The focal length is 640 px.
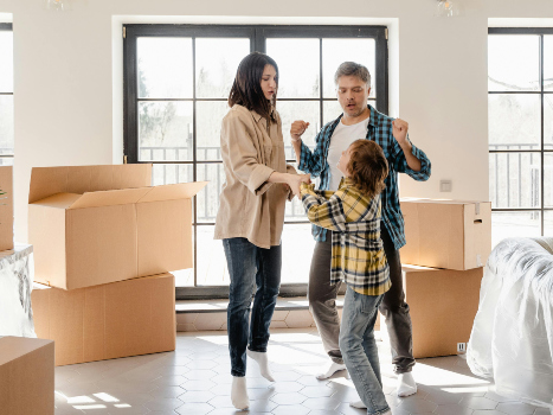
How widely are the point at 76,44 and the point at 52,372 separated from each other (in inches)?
82.4

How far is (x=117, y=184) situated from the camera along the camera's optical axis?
10.1 ft

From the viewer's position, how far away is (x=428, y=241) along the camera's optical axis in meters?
2.99

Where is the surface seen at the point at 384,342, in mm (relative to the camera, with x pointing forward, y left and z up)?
(3211, -542, -676)

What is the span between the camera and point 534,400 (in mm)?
2130

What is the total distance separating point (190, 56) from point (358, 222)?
2.06 m

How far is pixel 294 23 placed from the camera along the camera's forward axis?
3669mm

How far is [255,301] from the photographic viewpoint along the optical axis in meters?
2.47

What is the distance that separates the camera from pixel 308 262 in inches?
152

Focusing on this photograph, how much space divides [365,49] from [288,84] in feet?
1.63

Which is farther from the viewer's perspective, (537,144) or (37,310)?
(537,144)

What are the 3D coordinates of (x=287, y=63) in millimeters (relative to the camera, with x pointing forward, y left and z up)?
(3736, -63, 835)

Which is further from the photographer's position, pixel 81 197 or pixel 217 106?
pixel 217 106

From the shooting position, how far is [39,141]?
11.4 feet

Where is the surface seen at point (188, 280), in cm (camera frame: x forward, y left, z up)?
(382, 51, -43)

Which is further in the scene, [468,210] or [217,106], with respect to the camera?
[217,106]

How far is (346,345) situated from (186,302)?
182 cm

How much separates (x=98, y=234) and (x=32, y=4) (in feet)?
4.58

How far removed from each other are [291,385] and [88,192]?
3.86ft

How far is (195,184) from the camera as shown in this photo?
3167mm

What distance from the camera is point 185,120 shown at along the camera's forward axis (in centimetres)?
374
